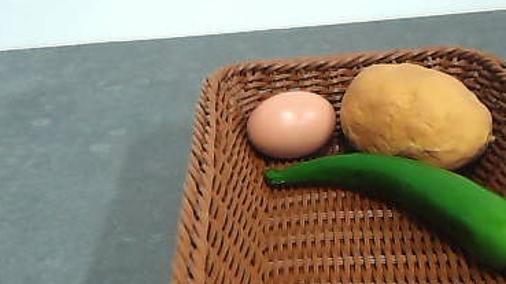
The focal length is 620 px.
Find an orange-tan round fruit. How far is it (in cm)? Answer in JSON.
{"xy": [410, 111], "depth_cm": 35.8}
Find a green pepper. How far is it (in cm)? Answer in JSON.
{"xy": [499, 232], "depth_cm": 29.1}
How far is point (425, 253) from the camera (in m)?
0.324
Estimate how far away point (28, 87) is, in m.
0.608
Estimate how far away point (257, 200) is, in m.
0.365
